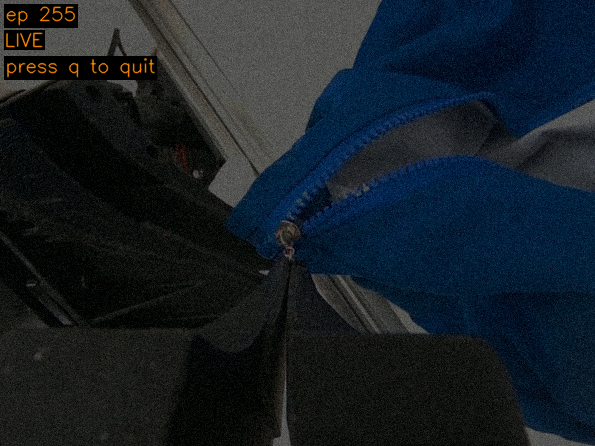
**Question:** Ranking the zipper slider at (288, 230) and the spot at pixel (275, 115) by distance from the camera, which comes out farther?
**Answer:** spot at pixel (275, 115)

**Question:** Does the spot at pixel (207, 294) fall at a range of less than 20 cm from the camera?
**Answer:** yes

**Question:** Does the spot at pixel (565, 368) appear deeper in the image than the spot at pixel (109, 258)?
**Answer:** yes

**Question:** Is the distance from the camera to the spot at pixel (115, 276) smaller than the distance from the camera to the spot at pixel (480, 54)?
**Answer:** yes

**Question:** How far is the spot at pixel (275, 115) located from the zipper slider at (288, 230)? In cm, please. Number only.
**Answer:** 25.0

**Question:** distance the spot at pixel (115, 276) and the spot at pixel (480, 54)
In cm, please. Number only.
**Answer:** 21.2

